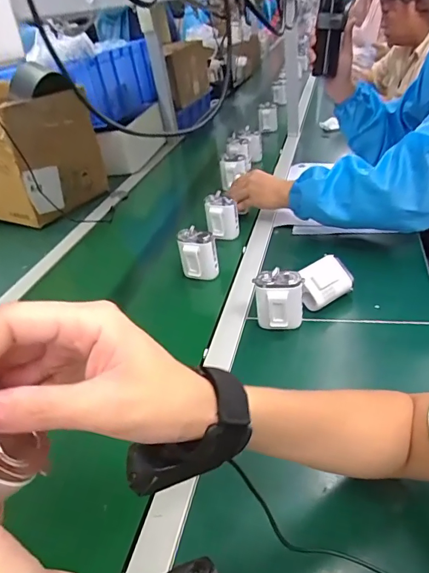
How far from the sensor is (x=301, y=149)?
1515 millimetres

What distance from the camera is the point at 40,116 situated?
3.526ft

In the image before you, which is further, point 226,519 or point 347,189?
point 347,189

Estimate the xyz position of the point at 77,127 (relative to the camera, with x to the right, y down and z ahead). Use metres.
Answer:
(-0.333, -0.375, 1.158)

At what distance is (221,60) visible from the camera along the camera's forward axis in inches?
92.73

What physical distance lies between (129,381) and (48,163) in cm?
105.8

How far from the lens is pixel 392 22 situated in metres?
1.527

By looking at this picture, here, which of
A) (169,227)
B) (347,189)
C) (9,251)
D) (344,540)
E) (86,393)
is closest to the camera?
(86,393)

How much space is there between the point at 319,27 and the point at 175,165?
67.9 cm

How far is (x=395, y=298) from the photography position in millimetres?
672

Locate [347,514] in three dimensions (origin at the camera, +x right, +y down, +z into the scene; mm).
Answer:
(130, 223, 370)

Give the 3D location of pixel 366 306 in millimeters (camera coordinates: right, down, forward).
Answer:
(243, 37, 660)

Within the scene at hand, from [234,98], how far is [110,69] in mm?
978

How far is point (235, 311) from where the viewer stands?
27.19 inches

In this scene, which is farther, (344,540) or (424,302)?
(424,302)

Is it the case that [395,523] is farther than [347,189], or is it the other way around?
[347,189]

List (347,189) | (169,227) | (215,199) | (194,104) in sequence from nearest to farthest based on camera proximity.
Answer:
(347,189), (215,199), (169,227), (194,104)

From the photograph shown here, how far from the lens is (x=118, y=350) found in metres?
0.210

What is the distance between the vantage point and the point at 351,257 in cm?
79.5

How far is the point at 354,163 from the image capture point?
78.3 cm

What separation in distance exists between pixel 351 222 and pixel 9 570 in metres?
0.754

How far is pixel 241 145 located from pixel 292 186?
429 millimetres

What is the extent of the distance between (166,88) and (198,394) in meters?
1.602
